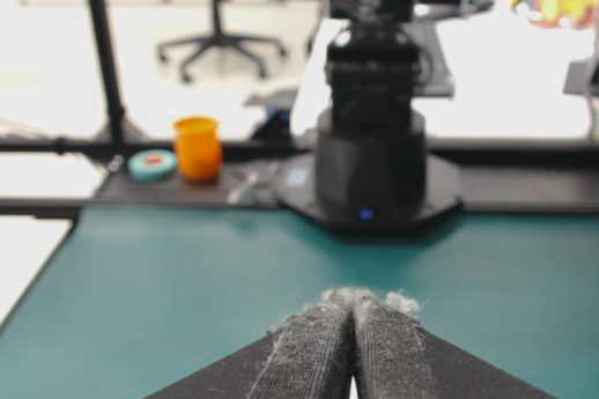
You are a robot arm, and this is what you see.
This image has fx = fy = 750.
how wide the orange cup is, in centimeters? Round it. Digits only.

5

